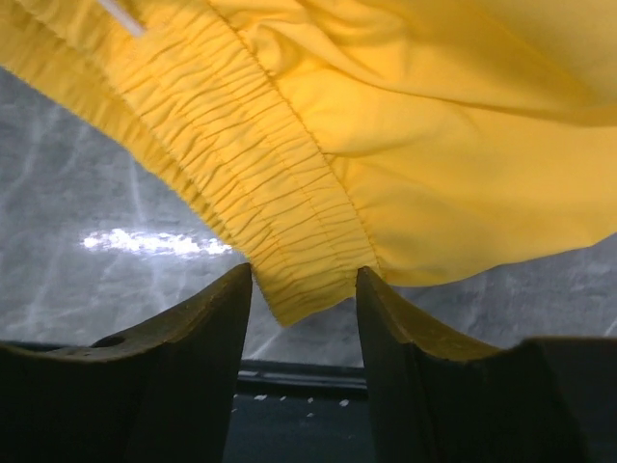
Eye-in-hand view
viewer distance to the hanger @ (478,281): Not in frame.
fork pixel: Can't see any fork.
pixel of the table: (144,241)
